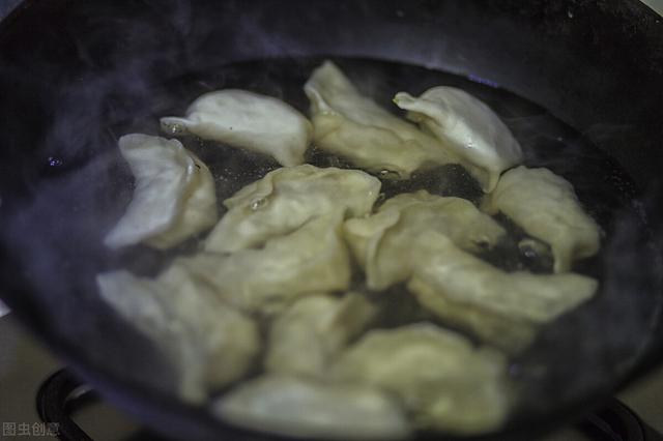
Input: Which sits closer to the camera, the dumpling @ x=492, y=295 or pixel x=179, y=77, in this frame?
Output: The dumpling @ x=492, y=295
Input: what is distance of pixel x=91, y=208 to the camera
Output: Approximately 49.7 centimeters
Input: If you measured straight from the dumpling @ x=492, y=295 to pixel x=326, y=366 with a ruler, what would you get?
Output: Approximately 8.4 centimeters
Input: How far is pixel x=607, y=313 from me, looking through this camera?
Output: Approximately 45.6 centimeters
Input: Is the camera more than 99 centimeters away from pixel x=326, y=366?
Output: No
